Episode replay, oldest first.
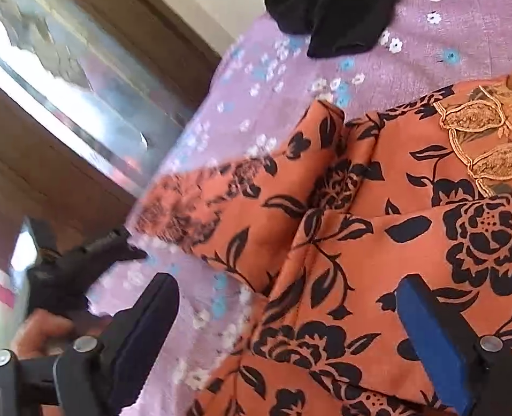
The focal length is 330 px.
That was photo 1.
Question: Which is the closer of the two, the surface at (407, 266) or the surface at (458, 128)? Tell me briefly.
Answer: Closer: the surface at (407, 266)

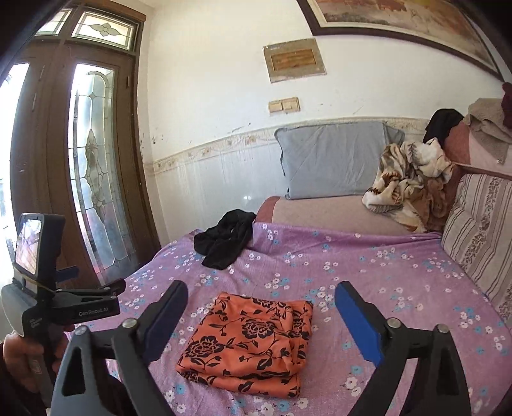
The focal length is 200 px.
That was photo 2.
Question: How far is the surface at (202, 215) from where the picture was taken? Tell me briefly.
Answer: Looks like 128.2 cm.

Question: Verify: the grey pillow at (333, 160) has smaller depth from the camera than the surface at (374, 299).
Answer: No

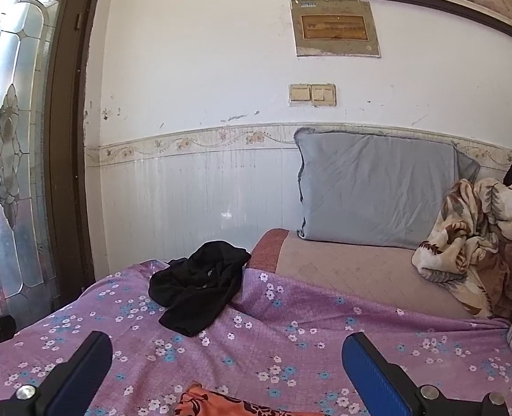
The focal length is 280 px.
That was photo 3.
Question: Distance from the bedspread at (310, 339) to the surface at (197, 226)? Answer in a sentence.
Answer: They're about 67.7 cm apart.

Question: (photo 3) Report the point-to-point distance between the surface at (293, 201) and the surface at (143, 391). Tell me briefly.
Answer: About 76.7 cm.

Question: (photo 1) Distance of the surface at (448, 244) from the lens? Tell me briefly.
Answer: 16.4 cm or so.

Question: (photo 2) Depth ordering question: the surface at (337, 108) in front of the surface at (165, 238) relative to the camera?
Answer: Yes

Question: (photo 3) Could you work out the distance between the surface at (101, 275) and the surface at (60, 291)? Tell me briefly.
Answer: roughly 25.9 cm

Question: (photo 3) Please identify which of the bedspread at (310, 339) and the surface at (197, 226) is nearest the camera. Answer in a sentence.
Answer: The closer one is the bedspread at (310, 339).

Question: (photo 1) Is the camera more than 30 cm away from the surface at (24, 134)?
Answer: Yes

